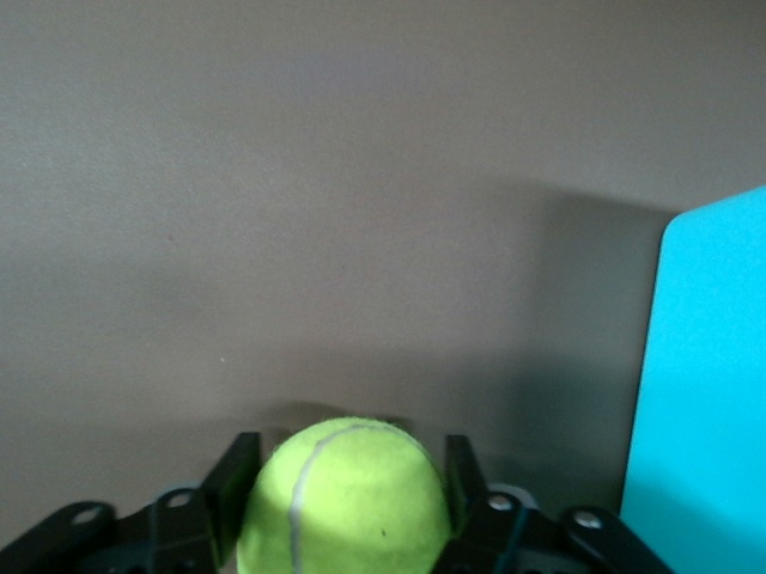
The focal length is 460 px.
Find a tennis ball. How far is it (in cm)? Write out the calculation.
Location: (345, 496)
Endpoints: (249, 495), (445, 495)
Span in pixels = 445 − 249 = 196 px
Physical span ≈ 5.6 cm
Depth = focal length × physical span ÷ span in pixels = 460 × 5.6 ÷ 196 = 13.1 cm
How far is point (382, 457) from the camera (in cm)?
13.1
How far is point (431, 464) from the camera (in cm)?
14.0
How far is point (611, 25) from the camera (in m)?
0.181
